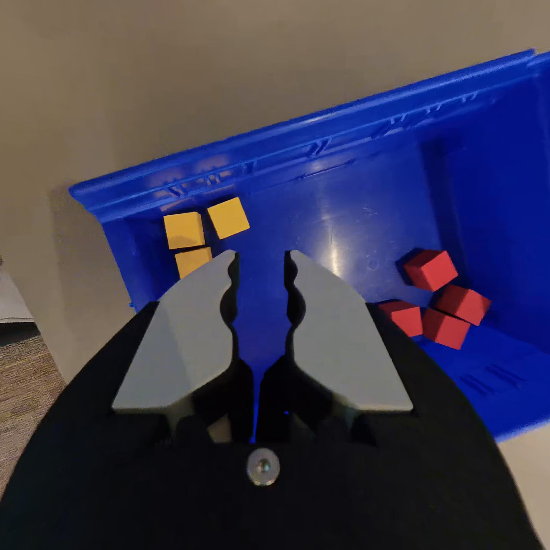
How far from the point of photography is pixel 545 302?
0.217m

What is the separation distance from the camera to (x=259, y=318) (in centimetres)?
25.3

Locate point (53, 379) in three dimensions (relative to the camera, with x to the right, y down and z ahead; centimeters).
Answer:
(-75.9, 35.8, 92.6)

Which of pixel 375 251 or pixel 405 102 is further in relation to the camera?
pixel 375 251

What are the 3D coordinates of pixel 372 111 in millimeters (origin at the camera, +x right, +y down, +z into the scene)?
(51, -85, 149)

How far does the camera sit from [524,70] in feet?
0.538

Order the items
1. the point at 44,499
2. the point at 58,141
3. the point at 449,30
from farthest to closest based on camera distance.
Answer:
the point at 449,30, the point at 58,141, the point at 44,499

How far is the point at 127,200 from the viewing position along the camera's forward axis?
0.161m

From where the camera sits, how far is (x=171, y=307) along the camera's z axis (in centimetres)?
9.1

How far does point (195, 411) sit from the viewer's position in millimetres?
66

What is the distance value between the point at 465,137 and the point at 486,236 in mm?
83

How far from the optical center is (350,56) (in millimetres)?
235

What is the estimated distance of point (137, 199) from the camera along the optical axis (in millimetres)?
164

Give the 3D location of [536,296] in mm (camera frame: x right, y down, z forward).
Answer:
(198, 17, 222)

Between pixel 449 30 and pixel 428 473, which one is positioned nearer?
pixel 428 473

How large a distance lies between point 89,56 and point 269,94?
0.462ft

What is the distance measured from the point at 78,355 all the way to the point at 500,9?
46.6cm

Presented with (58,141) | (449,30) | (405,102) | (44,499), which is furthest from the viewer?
(449,30)

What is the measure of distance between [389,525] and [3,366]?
1287mm

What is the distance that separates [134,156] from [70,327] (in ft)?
0.506

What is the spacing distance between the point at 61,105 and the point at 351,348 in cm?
27.4

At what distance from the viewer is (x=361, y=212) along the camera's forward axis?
0.253m

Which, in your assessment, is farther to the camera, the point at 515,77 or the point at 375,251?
the point at 375,251
